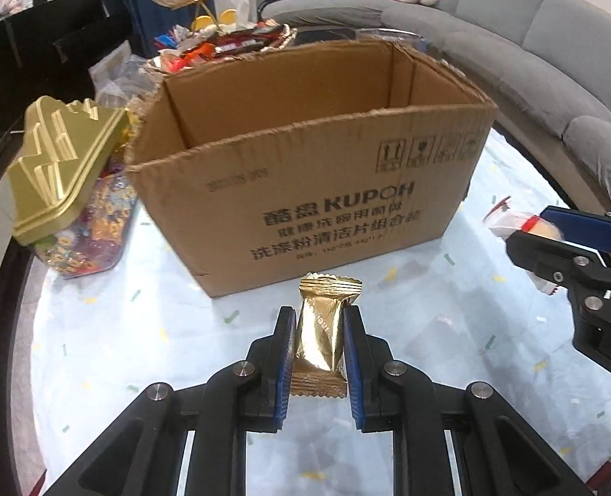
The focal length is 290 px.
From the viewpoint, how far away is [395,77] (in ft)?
0.807

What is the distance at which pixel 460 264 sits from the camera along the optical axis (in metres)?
0.244

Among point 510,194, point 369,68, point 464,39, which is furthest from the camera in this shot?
point 464,39

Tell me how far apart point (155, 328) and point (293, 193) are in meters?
0.181

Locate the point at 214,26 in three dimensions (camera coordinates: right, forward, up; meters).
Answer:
(-0.283, 0.631, 0.658)

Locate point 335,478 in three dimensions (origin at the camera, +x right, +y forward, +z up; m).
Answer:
(0.019, 0.154, -0.165)

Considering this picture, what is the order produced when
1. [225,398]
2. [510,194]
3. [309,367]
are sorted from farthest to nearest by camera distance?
[510,194] → [309,367] → [225,398]

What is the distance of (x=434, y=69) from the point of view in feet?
0.623

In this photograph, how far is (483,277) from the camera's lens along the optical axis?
23.4cm

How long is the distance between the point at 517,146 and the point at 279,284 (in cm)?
114.3

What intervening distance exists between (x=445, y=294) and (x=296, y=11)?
72.53 inches

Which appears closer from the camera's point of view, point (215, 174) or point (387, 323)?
point (215, 174)

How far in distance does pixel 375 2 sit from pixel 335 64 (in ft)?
6.118

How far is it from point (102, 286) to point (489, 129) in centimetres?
38.9

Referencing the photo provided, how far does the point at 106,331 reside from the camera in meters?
0.229

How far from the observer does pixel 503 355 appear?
7.43 inches

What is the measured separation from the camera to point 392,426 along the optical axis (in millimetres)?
63

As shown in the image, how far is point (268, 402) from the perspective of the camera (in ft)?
0.224

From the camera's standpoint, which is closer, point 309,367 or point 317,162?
point 309,367

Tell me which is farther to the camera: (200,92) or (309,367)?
(200,92)

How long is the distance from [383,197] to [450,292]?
115 millimetres

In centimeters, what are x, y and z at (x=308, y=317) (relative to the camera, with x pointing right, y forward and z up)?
(0.1, 12.0, -3.0)

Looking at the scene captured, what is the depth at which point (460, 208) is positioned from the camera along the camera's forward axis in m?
0.283
